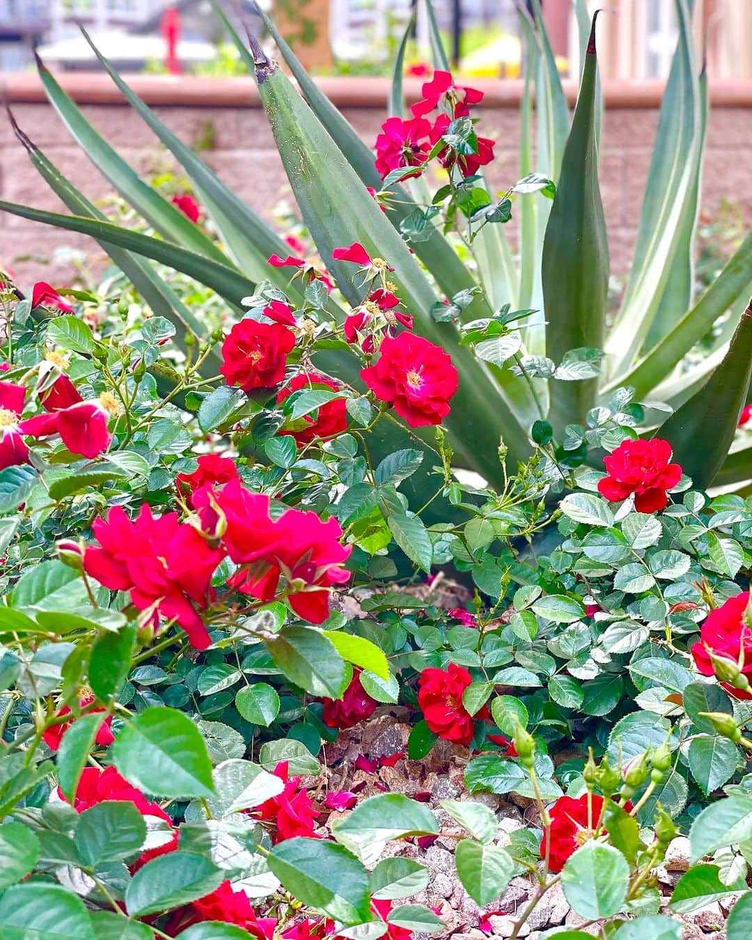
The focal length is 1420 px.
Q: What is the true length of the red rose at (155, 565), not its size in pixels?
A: 8 centimetres
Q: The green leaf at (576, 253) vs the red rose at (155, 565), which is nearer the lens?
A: The red rose
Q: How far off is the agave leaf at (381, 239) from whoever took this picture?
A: 127 centimetres
